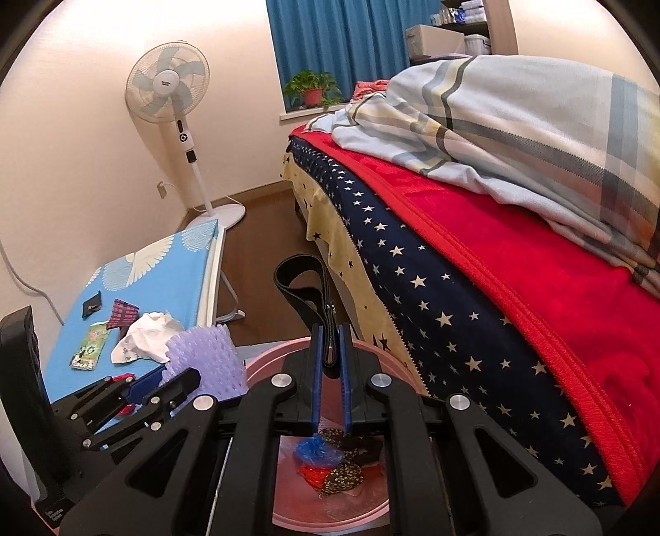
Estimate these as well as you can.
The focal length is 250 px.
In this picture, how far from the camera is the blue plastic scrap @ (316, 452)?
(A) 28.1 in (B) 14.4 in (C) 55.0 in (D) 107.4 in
(B)
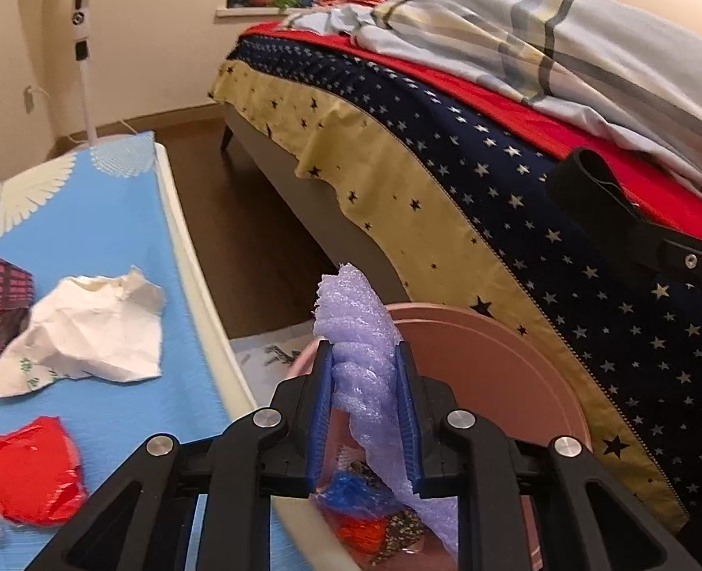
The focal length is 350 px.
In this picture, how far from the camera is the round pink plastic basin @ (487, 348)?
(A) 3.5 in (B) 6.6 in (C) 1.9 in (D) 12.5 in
(D)
